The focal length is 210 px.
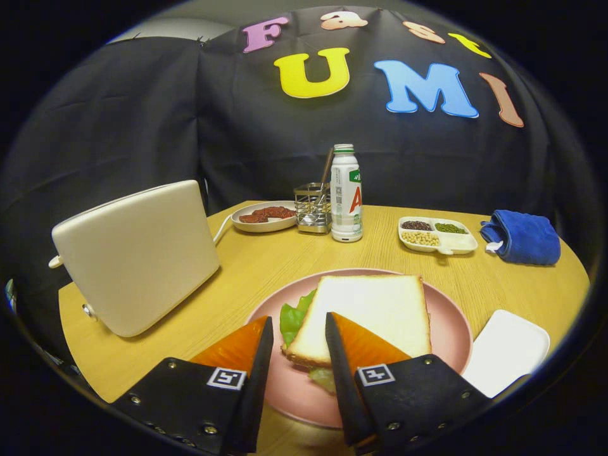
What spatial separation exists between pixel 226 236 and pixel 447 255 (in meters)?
0.46

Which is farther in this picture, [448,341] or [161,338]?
[161,338]

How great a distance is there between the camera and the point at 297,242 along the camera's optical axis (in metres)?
0.40

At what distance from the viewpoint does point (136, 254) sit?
6.53 inches

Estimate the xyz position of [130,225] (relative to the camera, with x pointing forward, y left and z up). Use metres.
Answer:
(0.158, 0.178, 0.006)

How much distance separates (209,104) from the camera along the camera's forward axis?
742mm

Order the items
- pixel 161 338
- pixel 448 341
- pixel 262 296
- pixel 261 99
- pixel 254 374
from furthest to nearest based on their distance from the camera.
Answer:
pixel 261 99
pixel 262 296
pixel 161 338
pixel 448 341
pixel 254 374

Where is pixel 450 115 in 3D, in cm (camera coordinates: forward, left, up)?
(47.1, -50.9, 45.5)

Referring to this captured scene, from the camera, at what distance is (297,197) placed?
43.6 cm

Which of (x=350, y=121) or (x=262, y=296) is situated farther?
(x=350, y=121)

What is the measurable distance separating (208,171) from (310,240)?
2.503 ft

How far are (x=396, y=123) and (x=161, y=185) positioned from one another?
94.5 centimetres

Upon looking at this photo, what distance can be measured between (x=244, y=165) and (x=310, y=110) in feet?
1.24

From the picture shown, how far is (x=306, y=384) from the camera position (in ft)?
0.37

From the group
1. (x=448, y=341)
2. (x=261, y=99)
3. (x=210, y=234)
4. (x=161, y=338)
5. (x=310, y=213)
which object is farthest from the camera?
(x=261, y=99)

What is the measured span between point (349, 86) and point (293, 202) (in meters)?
0.55

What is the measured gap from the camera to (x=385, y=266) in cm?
29.7

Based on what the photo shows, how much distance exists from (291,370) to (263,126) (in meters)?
0.86

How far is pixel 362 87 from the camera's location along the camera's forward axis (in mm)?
550

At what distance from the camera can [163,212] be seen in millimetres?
200

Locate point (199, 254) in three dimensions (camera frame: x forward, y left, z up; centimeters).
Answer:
(25.8, 14.4, -4.1)

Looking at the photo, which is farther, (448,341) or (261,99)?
(261,99)

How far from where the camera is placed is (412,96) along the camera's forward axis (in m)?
0.50
